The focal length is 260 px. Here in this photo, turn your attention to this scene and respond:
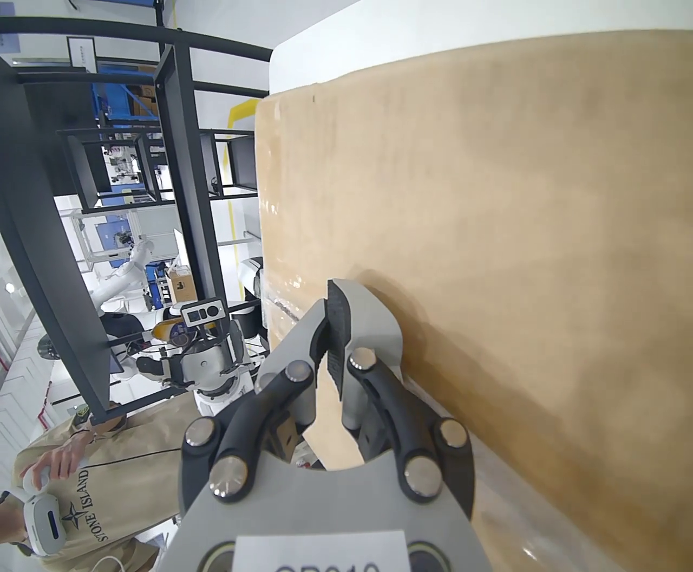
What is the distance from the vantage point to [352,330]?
0.314 feet

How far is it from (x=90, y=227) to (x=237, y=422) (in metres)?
4.042

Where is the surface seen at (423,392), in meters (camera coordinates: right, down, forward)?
(0.036, 0.043, 0.112)

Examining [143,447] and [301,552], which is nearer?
[301,552]

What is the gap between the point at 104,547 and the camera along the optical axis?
2.502 ft

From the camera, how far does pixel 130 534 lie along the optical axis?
79.2 centimetres

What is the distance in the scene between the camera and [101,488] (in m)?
0.781

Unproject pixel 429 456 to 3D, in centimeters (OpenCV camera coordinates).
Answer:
(2.1, 3.8, 6.2)

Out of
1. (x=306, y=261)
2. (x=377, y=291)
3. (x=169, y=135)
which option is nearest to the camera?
(x=377, y=291)

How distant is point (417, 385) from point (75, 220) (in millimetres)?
4107

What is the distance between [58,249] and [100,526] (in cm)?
82.2

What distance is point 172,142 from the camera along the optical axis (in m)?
0.673

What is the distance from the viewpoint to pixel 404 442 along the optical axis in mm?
64

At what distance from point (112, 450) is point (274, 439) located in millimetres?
1196

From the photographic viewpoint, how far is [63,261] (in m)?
0.635

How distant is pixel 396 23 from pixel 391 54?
0.025 metres

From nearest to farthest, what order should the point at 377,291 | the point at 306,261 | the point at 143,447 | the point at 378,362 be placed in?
the point at 378,362 → the point at 377,291 → the point at 306,261 → the point at 143,447

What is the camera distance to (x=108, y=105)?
2.383m

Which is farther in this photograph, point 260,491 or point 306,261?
point 306,261

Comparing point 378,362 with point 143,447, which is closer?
point 378,362

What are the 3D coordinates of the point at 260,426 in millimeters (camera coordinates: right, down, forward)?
(-21, 35, 69)

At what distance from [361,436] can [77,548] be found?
1215 millimetres

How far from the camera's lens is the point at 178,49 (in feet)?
1.419
